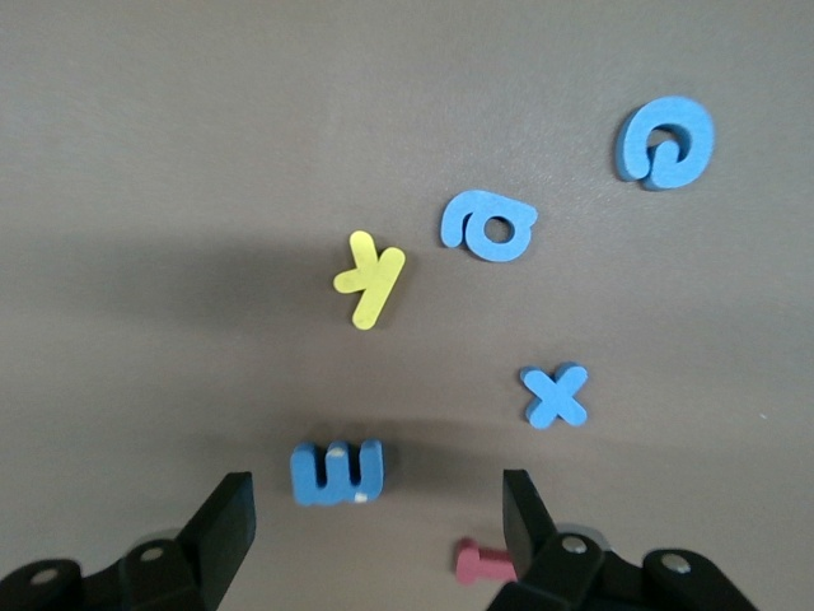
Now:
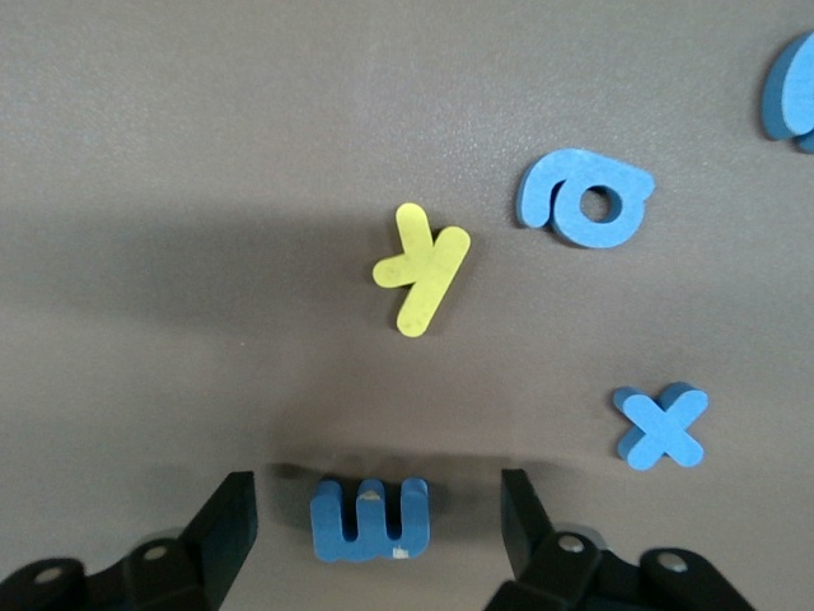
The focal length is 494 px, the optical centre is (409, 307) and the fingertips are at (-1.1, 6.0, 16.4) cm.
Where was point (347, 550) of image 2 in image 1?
[319, 496]
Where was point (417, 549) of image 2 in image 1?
[373, 494]
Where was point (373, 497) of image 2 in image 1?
[339, 454]
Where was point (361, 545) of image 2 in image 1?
[330, 492]
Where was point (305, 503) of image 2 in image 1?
[287, 461]
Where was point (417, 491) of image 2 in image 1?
[373, 450]
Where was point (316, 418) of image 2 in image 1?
[294, 394]
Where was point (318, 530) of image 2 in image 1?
[297, 481]
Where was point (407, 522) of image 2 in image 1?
[365, 473]
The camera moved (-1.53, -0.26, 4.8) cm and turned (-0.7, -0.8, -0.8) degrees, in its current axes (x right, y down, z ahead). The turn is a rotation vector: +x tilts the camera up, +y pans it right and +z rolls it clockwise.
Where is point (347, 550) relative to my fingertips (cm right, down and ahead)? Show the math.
Match in image 1: (319, 496)
Lens distortion: small
With the camera's turn undone = (319, 496) rotated by (0.7, 0.8, 0.8) degrees = (324, 487)
Parallax in y = 487 - 550 = -63 px
Pixels from centre = 487 - 307 = 180 px
Depth = (focal length * move down - pixels from centre * move ahead) / parallax = (494 * (-0.26) - 180 * 4.8) / (-63) = (-128.44 - 864) / (-63) = -992.44 / (-63) = 15.8 cm
Right of the camera = (x - centre x) * depth / focal length = (347 - 409) * 15.8 / 494 = -2.0 cm
Down from the camera = (y - centre y) * depth / focal length = (550 - 307) * 15.8 / 494 = 7.8 cm
From the fingertips = (right, down, depth) - fingertips = (-2.0, 7.8, 15.8) - (-1.1, 6.0, 16.4) = (-0.9, 1.8, -0.6) cm
Would closing now pinch that exact spot? maybe
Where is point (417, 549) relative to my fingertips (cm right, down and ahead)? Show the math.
Match in image 1: (373, 494)
Lens distortion: small
With the camera's turn undone = (373, 494) rotated by (0.7, 0.8, 0.8) degrees = (378, 486)
Parallax in y = 486 - 549 = -63 px
Pixels from centre = 486 - 307 = 179 px
Depth = (focal length * move down - pixels from centre * move ahead) / parallax = (494 * (-0.26) - 179 * 4.8) / (-63) = (-128.44 - 859.2) / (-63) = -987.64 / (-63) = 15.7 cm
Right of the camera = (x - centre x) * depth / focal length = (417 - 409) * 15.7 / 494 = 0.3 cm
Down from the camera = (y - centre y) * depth / focal length = (549 - 307) * 15.7 / 494 = 7.7 cm
From the fingertips = (right, down, depth) - fingertips = (0.3, 7.7, 15.7) - (-1.1, 6.0, 16.4) = (1.4, 1.7, -0.7) cm
Would closing now pinch that exact spot? maybe
